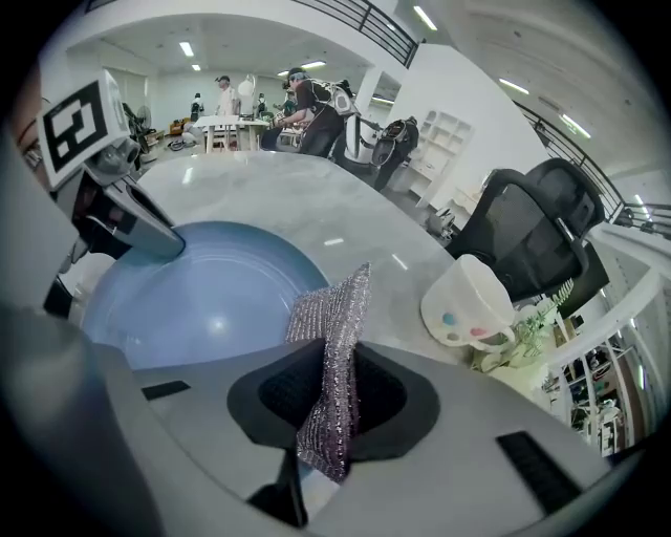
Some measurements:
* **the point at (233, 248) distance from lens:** 17 cm
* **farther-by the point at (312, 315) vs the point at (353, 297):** 2 cm
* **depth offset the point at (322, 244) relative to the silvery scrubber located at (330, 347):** 15 cm
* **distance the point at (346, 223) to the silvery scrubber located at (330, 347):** 24 cm
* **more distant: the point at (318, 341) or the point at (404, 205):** the point at (404, 205)
